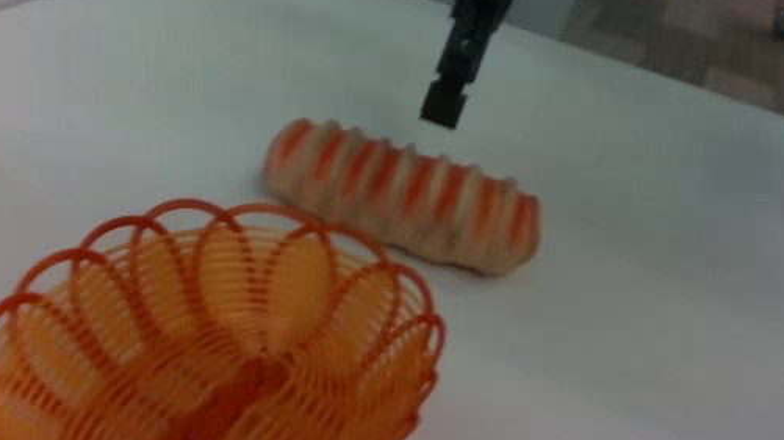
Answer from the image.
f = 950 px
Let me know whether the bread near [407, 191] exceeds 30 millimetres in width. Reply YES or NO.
YES
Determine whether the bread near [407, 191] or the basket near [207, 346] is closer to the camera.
I'd say the basket.
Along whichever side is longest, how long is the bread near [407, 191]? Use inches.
About 5.3 inches, I think.
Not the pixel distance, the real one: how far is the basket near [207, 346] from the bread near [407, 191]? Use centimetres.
roughly 13.8 centimetres
